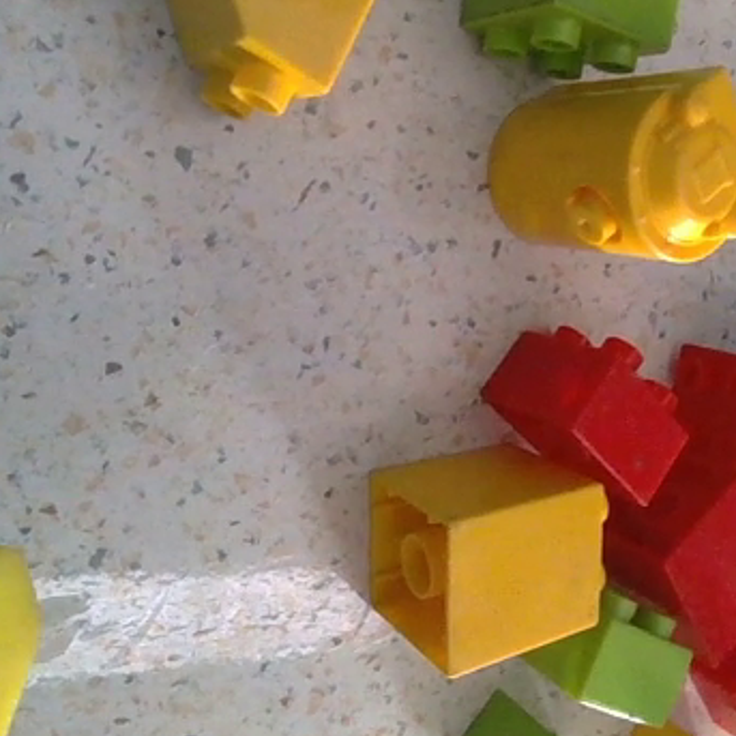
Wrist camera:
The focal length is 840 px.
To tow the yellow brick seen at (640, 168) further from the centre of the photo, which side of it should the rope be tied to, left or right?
right
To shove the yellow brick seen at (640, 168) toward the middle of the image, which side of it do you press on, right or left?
right
